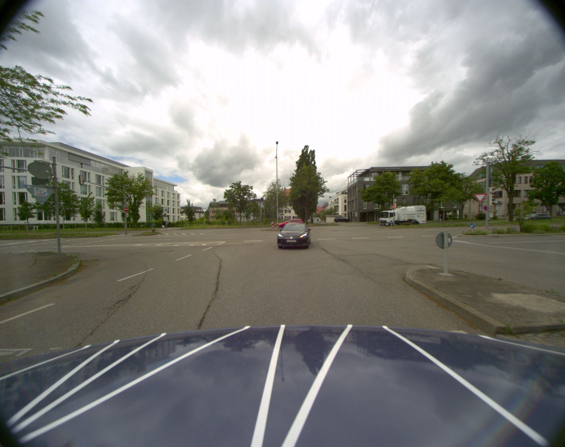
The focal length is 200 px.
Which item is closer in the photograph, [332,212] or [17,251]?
[17,251]

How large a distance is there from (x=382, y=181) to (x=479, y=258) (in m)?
34.4

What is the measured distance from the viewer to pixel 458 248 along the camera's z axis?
366 inches

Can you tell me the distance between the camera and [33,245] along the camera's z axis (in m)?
17.5

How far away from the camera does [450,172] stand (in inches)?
1490

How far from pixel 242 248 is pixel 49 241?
2264cm

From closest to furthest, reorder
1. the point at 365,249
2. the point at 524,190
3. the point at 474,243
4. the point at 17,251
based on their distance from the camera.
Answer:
the point at 365,249, the point at 474,243, the point at 17,251, the point at 524,190

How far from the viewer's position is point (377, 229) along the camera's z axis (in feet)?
70.5

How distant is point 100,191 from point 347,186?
7724cm

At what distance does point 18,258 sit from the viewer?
996 cm

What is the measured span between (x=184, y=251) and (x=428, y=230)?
21466 mm

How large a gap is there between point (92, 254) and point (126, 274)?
803 centimetres

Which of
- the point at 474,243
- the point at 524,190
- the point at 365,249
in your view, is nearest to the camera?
the point at 365,249

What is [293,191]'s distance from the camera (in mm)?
37326

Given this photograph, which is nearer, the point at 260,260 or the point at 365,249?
the point at 260,260

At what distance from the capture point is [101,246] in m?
15.9

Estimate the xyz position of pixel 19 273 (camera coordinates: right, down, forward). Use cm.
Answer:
(-898, 161, 674)

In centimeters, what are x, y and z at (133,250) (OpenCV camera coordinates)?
(-1012, 166, 1336)

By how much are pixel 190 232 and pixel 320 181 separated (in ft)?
81.0

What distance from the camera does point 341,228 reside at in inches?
1006

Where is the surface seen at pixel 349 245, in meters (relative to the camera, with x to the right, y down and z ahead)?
(3.72, 1.12, 11.28)

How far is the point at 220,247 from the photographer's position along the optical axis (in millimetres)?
13518

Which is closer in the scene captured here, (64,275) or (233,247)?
(64,275)
